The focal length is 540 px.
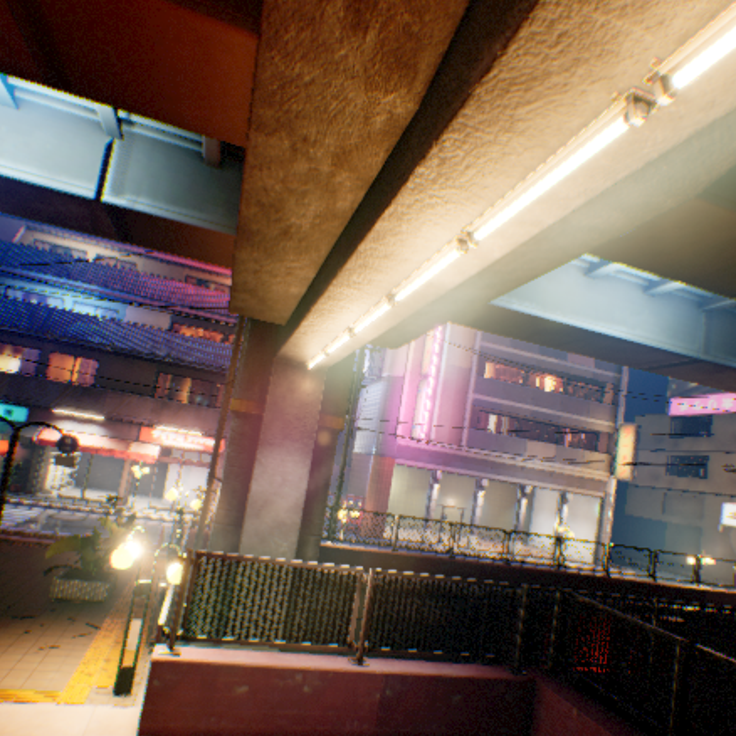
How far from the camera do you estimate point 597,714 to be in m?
6.57

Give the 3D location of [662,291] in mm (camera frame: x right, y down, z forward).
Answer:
(7118, -1794, 13049)

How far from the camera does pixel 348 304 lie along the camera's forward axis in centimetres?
895

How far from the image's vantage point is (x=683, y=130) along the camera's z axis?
373cm

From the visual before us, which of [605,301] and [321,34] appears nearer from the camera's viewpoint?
[321,34]

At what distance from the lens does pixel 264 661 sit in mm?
6742

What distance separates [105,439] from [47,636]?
18485mm

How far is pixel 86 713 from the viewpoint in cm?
655

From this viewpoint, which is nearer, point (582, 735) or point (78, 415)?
point (582, 735)

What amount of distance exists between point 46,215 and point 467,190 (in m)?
10.1

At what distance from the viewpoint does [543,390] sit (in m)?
32.5

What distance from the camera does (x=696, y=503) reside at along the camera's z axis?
38364 millimetres

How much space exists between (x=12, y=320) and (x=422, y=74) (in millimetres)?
26253

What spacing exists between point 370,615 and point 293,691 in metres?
1.44

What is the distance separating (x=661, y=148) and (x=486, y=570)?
17.7 metres

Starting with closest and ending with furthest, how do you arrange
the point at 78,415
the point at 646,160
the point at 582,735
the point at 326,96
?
the point at 646,160, the point at 326,96, the point at 582,735, the point at 78,415

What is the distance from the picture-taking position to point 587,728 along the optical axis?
6493mm

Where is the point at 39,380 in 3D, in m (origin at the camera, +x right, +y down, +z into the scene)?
(-14.87, 0.67, 24.60)

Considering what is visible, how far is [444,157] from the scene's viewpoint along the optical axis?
177 inches

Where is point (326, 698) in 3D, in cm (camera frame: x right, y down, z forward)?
(-54, 439, 681)

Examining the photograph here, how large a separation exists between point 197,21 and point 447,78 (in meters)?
2.85

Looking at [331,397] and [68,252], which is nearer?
[331,397]

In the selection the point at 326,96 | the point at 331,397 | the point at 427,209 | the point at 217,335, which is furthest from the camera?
the point at 217,335
